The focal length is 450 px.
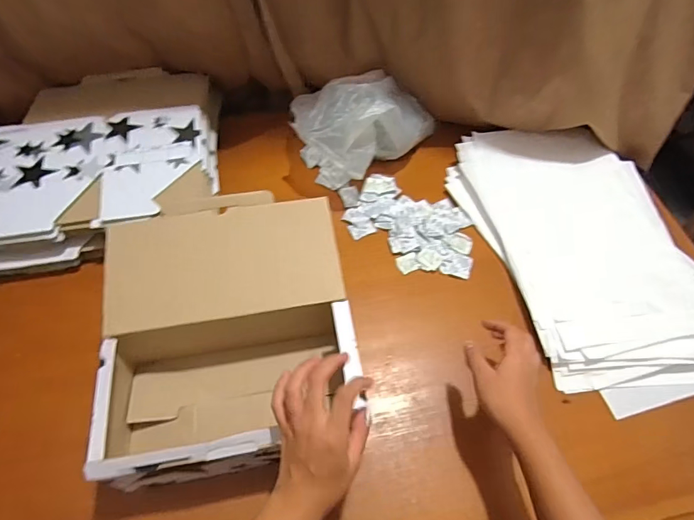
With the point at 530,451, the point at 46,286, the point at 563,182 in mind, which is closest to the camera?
the point at 530,451

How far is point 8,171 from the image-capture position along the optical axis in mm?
648

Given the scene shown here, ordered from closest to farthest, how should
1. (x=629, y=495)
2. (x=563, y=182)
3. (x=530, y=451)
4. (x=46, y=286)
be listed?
(x=530, y=451) → (x=629, y=495) → (x=46, y=286) → (x=563, y=182)

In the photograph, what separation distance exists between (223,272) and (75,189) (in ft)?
0.86

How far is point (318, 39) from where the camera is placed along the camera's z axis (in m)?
0.72

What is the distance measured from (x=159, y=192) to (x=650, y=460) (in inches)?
28.45

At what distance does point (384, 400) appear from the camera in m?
0.58

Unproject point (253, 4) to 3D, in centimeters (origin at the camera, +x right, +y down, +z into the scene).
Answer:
(-13.1, -35.8, 62.8)

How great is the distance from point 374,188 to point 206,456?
18.80 inches

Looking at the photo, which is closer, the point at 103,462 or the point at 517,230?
the point at 103,462

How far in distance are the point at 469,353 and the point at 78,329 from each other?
1.770 feet

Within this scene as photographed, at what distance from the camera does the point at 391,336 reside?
62.7 cm

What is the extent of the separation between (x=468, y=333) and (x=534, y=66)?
0.39 metres

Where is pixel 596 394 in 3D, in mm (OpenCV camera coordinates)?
(320, 172, 590)

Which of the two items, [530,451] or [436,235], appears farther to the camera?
[436,235]

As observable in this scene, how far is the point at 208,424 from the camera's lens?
0.54 metres

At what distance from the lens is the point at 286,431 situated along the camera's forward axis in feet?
1.37

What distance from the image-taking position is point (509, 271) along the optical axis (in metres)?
0.68

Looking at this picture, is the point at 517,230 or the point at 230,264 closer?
the point at 230,264

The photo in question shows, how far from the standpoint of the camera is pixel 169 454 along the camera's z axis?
17.39 inches

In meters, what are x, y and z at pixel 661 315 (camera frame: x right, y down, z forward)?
(0.407, 0.072, 0.598)

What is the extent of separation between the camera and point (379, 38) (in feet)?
2.29

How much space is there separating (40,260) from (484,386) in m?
0.62
